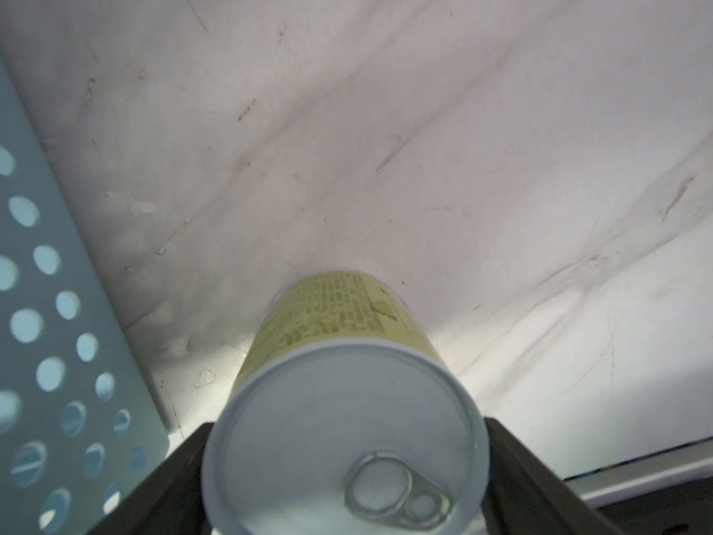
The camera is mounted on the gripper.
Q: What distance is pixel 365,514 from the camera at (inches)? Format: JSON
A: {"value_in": 3.4}
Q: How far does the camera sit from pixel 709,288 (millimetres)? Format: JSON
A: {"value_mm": 156}
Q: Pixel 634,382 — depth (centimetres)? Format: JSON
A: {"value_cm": 16.5}
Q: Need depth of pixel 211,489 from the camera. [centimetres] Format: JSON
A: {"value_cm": 7.6}
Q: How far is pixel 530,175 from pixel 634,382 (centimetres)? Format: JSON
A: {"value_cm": 12.0}
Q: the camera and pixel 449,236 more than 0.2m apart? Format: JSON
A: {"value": false}
